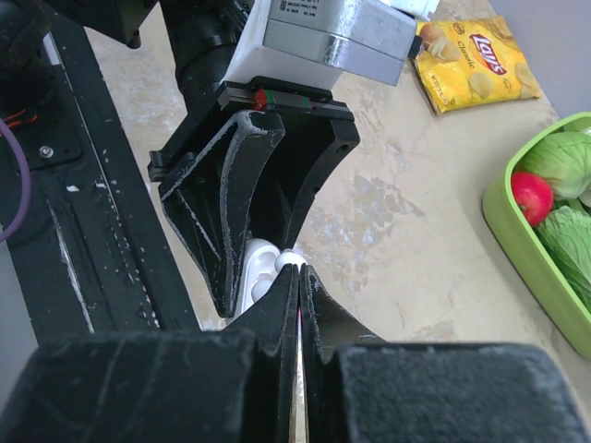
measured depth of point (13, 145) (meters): 0.378
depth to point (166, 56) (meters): 0.488
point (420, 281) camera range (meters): 0.494
